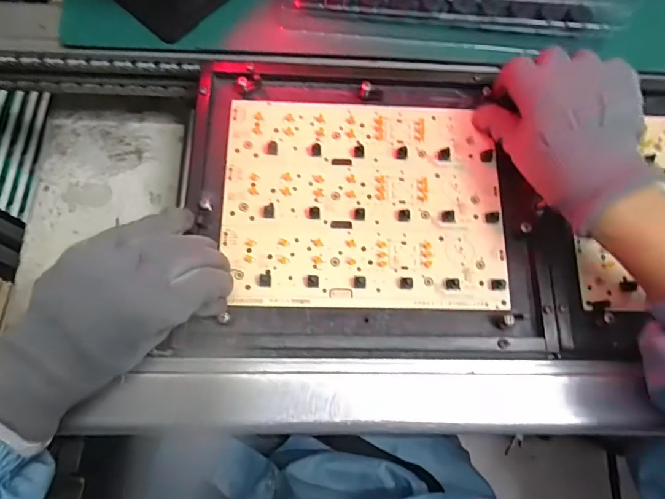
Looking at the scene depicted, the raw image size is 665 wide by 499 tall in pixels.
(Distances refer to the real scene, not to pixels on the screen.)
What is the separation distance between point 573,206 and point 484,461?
922 millimetres

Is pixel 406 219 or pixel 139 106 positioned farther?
pixel 139 106

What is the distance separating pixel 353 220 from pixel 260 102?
12.7 cm

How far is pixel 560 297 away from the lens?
0.317 m

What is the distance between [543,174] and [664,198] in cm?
6.9

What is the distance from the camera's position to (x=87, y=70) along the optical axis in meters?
0.368

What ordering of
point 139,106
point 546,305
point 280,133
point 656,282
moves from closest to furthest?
point 656,282 → point 546,305 → point 280,133 → point 139,106

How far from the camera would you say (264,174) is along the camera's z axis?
0.341m

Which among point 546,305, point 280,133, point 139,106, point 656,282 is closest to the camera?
point 656,282

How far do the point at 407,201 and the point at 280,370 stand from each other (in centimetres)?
16.1

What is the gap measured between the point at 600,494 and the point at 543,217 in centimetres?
78.7

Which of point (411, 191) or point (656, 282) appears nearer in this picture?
point (656, 282)

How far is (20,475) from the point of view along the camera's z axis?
0.246m

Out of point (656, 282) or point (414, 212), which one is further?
point (414, 212)

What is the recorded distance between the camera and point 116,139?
1.484 feet

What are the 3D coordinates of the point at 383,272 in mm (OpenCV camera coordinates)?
(38, 17, 326)

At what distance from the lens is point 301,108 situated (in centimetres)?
36.0

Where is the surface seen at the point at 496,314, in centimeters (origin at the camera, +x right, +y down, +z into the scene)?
(12.2, 4.8, 32.2)

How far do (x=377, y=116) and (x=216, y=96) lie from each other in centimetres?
13.3

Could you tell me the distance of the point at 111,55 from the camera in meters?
0.362

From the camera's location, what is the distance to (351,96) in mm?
363

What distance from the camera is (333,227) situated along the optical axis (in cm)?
33.3

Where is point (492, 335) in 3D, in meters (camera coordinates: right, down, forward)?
(0.115, 0.062, 0.311)
